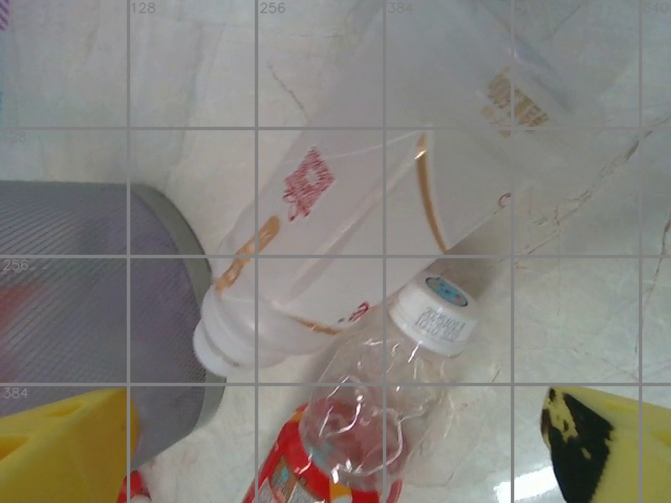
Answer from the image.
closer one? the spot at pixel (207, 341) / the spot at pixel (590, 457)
spot at pixel (590, 457)
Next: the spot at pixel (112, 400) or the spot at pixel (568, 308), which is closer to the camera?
spot at pixel (112, 400)
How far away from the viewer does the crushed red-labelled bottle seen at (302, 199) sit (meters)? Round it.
0.13
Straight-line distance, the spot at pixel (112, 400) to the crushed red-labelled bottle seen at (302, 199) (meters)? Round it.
0.08
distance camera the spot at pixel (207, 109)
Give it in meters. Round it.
0.26
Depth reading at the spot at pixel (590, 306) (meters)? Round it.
0.14
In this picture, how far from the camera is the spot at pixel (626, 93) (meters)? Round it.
0.12
